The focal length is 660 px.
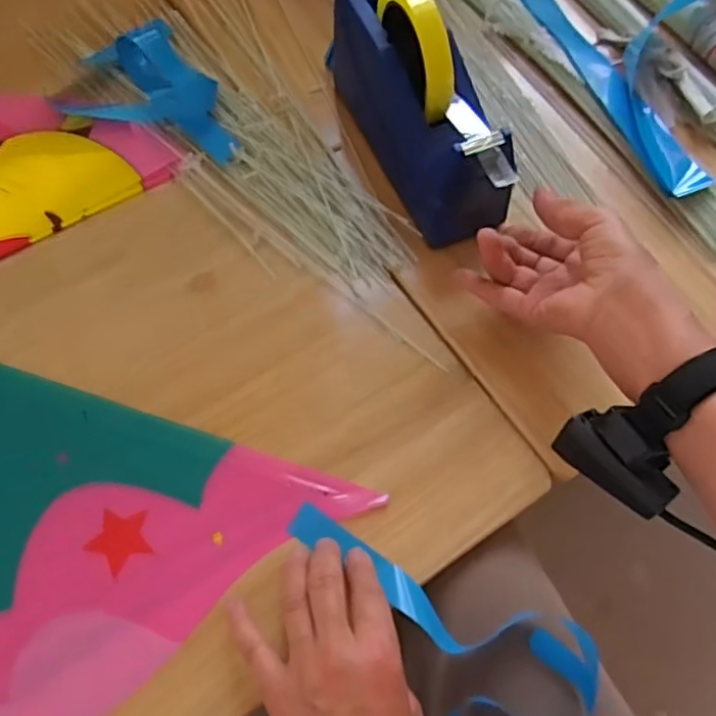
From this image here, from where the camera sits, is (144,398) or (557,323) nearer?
(557,323)

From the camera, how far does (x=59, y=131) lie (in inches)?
23.28

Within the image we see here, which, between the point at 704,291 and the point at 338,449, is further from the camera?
the point at 704,291

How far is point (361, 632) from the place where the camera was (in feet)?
1.20

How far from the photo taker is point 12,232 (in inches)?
21.63

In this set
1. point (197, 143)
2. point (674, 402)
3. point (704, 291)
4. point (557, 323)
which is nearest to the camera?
point (674, 402)

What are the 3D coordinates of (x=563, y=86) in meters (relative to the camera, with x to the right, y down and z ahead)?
(0.186, -0.245, 0.605)

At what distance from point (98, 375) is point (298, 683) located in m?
0.27

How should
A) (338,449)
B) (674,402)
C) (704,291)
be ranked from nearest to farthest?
(674,402)
(338,449)
(704,291)

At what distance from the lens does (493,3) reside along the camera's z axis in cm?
64.0

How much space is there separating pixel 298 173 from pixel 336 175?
0.03m

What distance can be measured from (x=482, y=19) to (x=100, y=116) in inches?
14.24

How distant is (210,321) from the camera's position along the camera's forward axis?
0.52 metres

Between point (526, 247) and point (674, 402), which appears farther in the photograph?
point (526, 247)

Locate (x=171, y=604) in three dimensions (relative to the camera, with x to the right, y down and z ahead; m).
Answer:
(-0.122, 0.161, 0.423)

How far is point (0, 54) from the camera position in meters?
0.63

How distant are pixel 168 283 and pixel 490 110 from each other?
321 mm

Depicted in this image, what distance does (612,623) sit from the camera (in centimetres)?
89.0

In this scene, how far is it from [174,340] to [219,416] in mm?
71

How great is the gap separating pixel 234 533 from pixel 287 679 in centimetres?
11.2

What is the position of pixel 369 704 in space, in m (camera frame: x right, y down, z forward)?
(0.006, 0.185, 0.339)

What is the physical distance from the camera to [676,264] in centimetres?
53.8

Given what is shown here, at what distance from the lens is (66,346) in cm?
50.0
